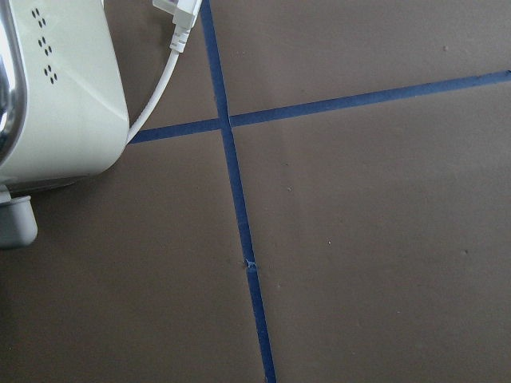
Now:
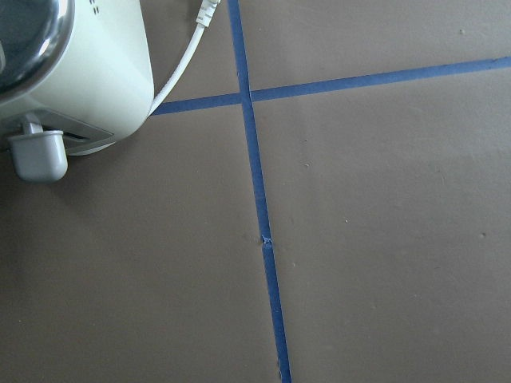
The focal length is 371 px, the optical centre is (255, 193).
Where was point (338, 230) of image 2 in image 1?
[321, 252]
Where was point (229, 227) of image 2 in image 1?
[213, 253]
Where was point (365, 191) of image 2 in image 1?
[347, 213]
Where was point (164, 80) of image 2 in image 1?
[140, 108]
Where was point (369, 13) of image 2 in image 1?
[349, 31]
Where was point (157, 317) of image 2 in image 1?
[145, 342]
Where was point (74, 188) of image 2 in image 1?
[55, 220]
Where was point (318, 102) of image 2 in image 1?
[298, 125]
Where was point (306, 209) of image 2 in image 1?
[290, 233]
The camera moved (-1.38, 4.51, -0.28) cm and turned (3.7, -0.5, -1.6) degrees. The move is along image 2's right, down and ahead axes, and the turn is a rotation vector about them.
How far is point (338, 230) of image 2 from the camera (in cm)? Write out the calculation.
Match in image 1: (321, 252)
Lens distortion: small
Corrected for the turn = (321, 252) rotated by (-3.7, 0.5, 1.6) degrees = (323, 279)
Shift in y = 279 - 230 = 49 px
Pixels from centre = 279 - 193 = 86 px
Depth = (focal length · move down - pixels from centre · move ahead) / shift = (371 · 4.51 - 86 · (-0.28)) / 49 = (1673.21 - (-24.08)) / 49 = 1697.29 / 49 = 34.6 cm
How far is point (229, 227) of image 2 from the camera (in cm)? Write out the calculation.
Match in image 1: (213, 253)
Lens distortion: small
Corrected for the turn = (213, 253) rotated by (-3.7, 0.5, 1.6) degrees = (214, 277)
Shift in y = 277 - 227 = 50 px
Pixels from centre = 277 - 193 = 84 px
Depth = (focal length · move down - pixels from centre · move ahead) / shift = (371 · 4.51 - 84 · (-0.28)) / 50 = (1673.21 - (-23.52)) / 50 = 1696.73 / 50 = 33.9 cm
